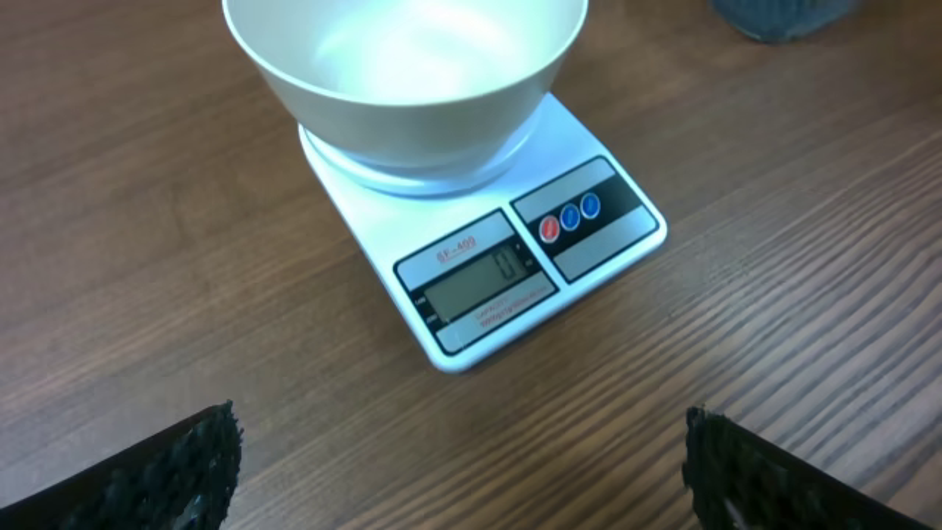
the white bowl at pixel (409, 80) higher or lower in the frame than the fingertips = Higher.
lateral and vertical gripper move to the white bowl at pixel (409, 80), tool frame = Left: 3.6 centimetres; up: 4.7 centimetres.
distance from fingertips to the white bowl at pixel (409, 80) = 23.5 centimetres.
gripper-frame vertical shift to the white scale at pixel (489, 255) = Down: 3.2 centimetres.
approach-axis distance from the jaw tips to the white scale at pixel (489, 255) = 15.5 centimetres.
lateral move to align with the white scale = Right: 0.9 centimetres.
